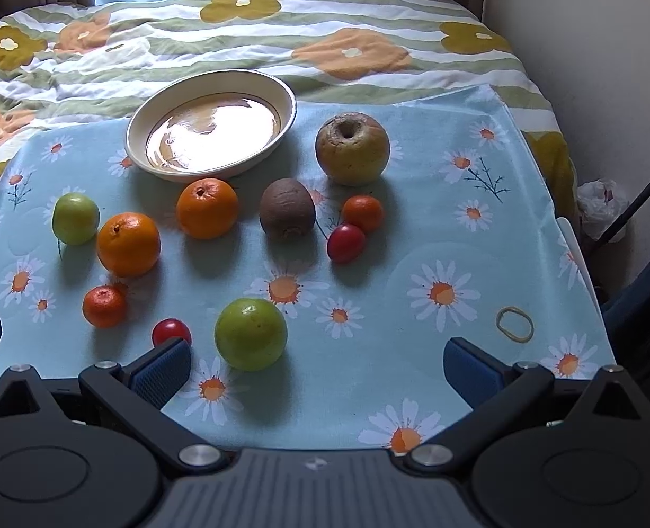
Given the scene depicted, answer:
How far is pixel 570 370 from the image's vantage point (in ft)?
0.88

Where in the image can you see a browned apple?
(352, 149)

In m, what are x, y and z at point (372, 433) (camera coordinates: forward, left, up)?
(0.265, -0.034, -0.122)

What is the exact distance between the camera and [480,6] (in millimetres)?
1218

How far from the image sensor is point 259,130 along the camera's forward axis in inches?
16.88

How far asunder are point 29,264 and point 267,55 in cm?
76.3

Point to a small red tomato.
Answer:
(172, 331)

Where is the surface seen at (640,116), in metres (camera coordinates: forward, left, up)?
(0.614, -0.698, 0.313)

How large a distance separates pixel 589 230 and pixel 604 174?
0.18 metres

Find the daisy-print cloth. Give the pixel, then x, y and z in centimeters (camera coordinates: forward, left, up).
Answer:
(442, 218), at (37.2, -11.5, 4.3)

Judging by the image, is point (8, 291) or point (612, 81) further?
point (612, 81)

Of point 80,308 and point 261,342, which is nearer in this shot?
point 261,342

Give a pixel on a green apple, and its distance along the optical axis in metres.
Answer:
[250, 333], 0.262 metres

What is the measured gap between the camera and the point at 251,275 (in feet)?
1.11

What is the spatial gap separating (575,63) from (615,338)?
2.675 ft

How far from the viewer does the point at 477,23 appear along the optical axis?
3.331 feet

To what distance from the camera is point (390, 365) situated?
0.967 feet

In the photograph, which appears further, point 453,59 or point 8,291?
point 453,59

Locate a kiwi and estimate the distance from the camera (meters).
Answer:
(287,208), 0.333 meters

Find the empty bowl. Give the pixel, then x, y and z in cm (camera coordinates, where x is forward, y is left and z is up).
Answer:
(135, 134), at (40.5, 22.1, 15.0)

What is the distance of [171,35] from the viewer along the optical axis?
3.097 ft

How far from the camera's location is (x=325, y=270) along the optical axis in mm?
340

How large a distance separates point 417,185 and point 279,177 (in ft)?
0.47
